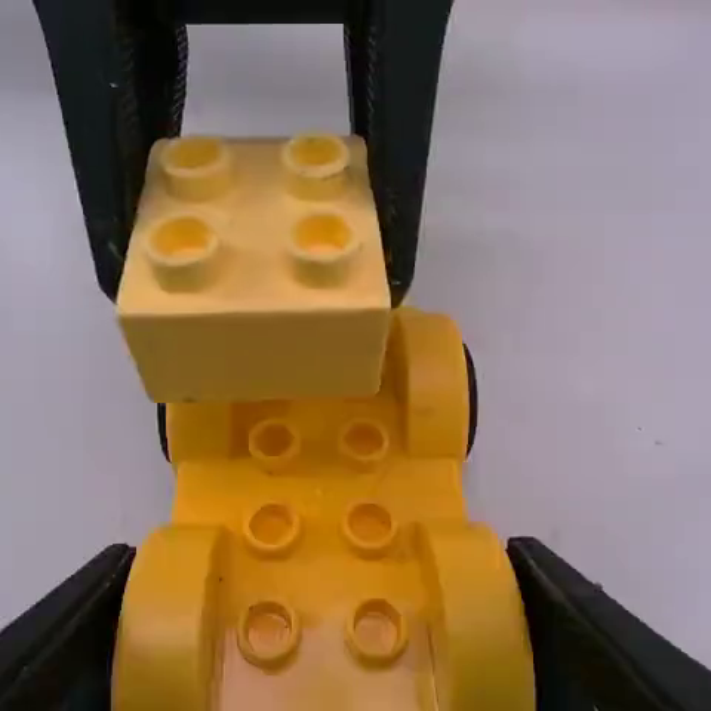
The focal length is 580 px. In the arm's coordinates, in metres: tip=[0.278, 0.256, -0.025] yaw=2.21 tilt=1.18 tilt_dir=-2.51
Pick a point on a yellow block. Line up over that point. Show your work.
Yellow block: pixel (255, 289)
Going straight down, the gripper lands at: (325, 575)
Error right in the picture: about -0.009 m
Error up in the picture: about 0.018 m
Picture right, in the arm's axes = (cos(yaw), sin(yaw)) = (cos(2.21), sin(2.21)) = (-0.597, 0.803)
Picture up, in the arm's axes = (-sin(yaw), cos(yaw)) = (-0.803, -0.597)
Move = error right * picture right + error up * picture up = -0.009 * (-0.597, 0.803) + 0.018 * (-0.803, -0.597) = (-0.009, -0.018) m
Target = tip + move = (0.278, 0.256) + (-0.009, -0.018) = (0.269, 0.238) m
Distance to move = sqrt((-0.009)^2 + (-0.018)^2) = 0.02012 m
Already lined up (within 0.02 m)? 0.02012 >= 0.02, so no
